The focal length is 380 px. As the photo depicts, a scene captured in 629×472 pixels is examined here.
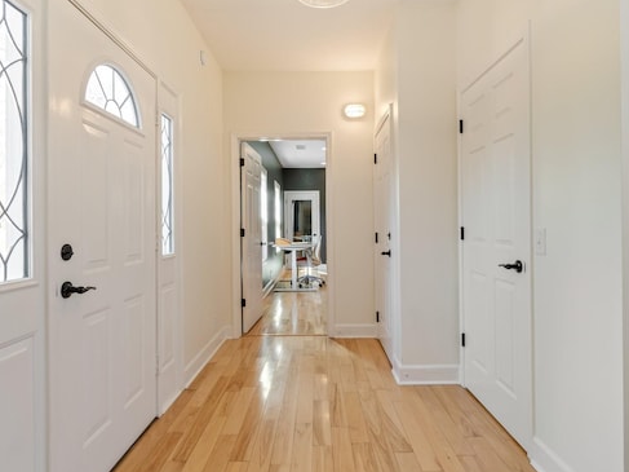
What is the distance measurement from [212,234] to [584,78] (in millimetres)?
2986

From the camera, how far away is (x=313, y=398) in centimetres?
255

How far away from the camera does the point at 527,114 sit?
1849mm

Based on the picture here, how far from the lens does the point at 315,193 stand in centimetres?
973

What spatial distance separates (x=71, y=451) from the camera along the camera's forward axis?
1546 mm

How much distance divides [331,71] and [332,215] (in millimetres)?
1475

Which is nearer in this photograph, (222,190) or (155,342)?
(155,342)

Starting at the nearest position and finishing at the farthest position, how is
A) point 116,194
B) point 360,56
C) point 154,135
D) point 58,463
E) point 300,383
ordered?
point 58,463 < point 116,194 < point 154,135 < point 300,383 < point 360,56

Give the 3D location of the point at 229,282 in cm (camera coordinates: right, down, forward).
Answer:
(-87, 47, 397)

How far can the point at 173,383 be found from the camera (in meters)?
2.59

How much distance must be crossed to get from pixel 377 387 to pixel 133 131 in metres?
2.26

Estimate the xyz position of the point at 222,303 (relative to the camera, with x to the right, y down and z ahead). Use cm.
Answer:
(-91, 66, 386)

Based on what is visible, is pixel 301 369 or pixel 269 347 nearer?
pixel 301 369

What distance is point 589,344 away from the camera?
57.2 inches

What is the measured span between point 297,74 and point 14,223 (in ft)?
10.5

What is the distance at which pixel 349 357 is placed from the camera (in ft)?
11.0

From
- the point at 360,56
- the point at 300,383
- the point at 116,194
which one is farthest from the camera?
the point at 360,56

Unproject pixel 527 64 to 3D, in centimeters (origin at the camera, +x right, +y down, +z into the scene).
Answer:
(104, -84, 183)

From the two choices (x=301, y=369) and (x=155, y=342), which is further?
(x=301, y=369)

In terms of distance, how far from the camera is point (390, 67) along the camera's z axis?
3.03 metres

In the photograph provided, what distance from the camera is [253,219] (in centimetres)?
455

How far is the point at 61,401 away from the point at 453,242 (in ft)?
7.95

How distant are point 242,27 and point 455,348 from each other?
300 centimetres
